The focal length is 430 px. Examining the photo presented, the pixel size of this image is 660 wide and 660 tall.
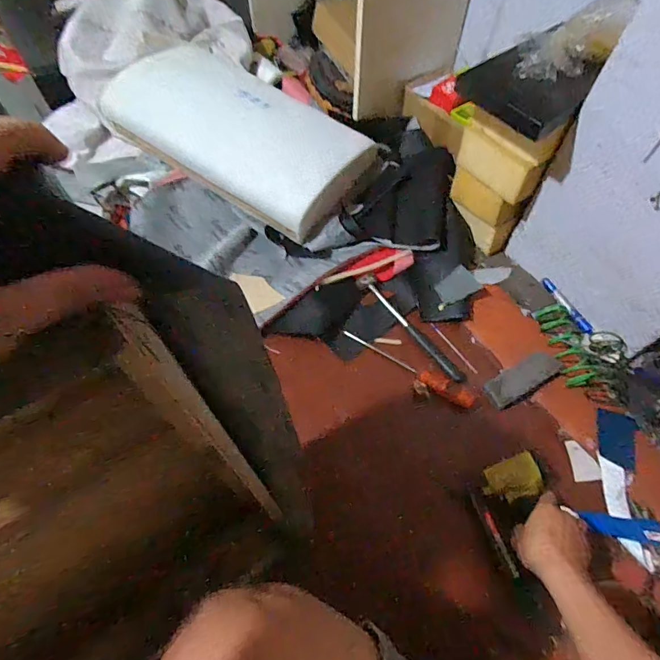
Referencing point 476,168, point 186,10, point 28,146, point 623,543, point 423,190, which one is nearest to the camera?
point 28,146

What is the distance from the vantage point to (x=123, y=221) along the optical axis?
91.9cm

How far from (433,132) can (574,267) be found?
43.0 cm

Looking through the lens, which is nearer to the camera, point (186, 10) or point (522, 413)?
point (522, 413)

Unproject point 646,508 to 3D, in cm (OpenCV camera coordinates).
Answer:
(48.2, 27.1, 64.6)

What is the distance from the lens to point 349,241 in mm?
842

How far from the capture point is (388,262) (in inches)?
32.56

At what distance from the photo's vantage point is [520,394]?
715 millimetres

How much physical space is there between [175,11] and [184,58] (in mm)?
116

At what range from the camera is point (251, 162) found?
874mm

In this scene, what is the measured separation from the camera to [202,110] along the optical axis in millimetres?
913

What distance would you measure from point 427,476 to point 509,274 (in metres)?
0.44

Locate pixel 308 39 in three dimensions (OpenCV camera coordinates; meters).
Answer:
(-0.059, -0.816, 1.175)

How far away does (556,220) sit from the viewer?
74.1cm

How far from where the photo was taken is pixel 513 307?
0.80 meters

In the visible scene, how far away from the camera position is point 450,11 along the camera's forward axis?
879mm

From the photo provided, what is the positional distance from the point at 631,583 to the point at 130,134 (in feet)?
3.92

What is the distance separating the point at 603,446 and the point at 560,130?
51.2 cm

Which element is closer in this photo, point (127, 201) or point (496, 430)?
point (496, 430)

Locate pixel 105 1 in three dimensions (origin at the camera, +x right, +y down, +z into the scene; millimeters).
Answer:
(-535, -785, 1016)

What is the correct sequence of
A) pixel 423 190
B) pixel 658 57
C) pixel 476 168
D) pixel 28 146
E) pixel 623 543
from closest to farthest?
pixel 28 146 → pixel 658 57 → pixel 623 543 → pixel 476 168 → pixel 423 190

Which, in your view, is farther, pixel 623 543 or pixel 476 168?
pixel 476 168
